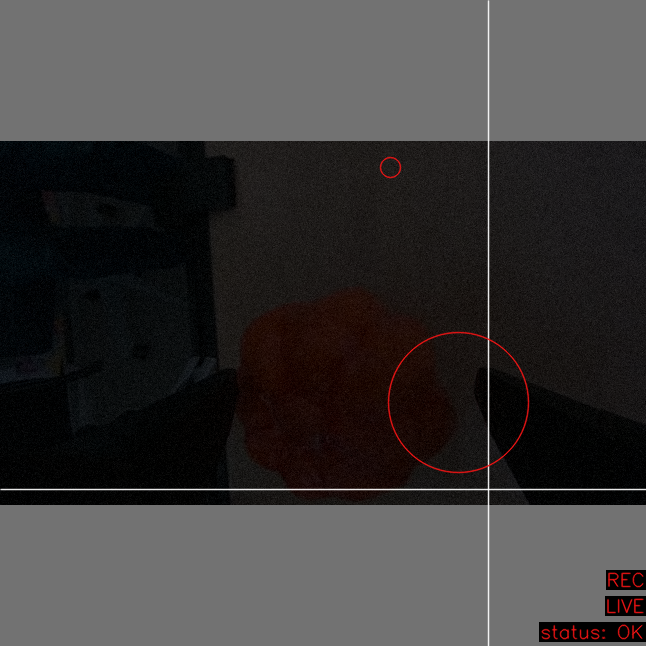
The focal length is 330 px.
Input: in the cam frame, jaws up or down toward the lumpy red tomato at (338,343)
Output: up
